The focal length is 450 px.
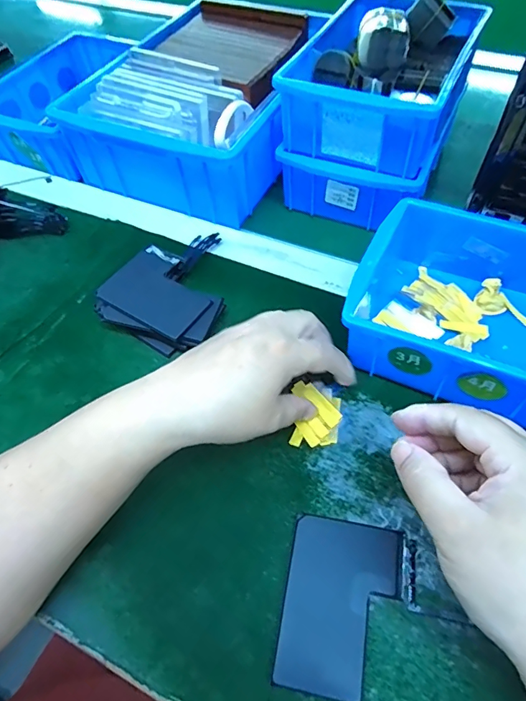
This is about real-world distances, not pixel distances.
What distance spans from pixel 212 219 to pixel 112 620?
0.340 m

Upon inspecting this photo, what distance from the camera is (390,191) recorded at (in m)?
0.382

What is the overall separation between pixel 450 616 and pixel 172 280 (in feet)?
1.005

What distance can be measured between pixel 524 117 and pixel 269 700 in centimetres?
36.3

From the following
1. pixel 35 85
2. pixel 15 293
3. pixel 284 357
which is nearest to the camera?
pixel 284 357

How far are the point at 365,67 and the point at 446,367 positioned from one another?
27.9 cm

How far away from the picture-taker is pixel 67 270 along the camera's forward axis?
1.342ft

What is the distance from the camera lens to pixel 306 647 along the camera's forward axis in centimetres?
23.9

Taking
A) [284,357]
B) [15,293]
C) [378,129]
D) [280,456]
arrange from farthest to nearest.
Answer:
[15,293], [378,129], [280,456], [284,357]

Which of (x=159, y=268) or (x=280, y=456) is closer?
(x=280, y=456)

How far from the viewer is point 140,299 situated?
0.371 meters

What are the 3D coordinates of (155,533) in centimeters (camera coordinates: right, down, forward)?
(-6.6, 11.2, 27.6)

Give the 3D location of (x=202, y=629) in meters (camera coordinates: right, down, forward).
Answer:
(-0.033, 0.154, 0.247)

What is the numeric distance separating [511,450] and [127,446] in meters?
0.180

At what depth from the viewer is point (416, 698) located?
0.226 meters

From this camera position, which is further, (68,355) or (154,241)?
(154,241)

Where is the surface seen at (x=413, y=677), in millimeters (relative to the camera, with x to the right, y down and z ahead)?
(78, 170, 231)

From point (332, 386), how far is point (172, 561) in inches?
6.22

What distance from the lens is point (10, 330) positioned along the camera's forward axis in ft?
1.238

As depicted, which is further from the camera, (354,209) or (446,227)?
(354,209)

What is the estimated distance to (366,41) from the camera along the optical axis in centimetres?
38.3

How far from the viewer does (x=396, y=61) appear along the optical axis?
0.389 metres

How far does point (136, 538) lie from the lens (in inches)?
10.81
